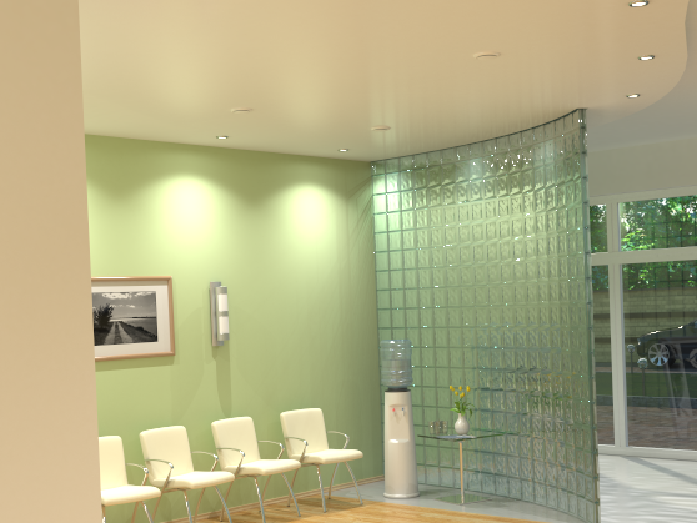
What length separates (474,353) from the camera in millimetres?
10597

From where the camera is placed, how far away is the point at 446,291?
10.9 m

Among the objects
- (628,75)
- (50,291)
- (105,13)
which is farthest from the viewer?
(628,75)

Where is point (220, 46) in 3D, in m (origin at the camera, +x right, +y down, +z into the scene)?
(-0.72, -1.21, 6.33)

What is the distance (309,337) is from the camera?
10.9 metres

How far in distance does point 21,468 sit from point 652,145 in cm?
955

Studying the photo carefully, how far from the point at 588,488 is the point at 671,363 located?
12.4ft

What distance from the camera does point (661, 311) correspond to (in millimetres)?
12274

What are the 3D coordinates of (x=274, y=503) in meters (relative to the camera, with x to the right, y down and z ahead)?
(-0.71, 2.30, 10.41)

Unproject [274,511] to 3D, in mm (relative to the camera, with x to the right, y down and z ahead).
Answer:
(-681, 2290, 10056)

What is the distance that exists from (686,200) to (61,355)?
924cm

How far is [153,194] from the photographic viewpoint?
965 centimetres

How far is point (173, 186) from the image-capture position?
386 inches

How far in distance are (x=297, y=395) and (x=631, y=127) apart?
13.8 ft

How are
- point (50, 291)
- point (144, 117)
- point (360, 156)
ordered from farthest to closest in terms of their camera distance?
point (360, 156)
point (144, 117)
point (50, 291)

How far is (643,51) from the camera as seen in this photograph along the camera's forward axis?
270 inches

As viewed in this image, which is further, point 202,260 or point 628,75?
point 202,260

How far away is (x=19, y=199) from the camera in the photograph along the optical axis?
4.15 metres

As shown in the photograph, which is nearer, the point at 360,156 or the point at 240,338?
the point at 240,338

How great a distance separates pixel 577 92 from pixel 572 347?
7.15 ft

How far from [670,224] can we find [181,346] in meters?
5.71

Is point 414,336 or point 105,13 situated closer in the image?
point 105,13

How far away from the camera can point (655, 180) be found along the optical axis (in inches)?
480
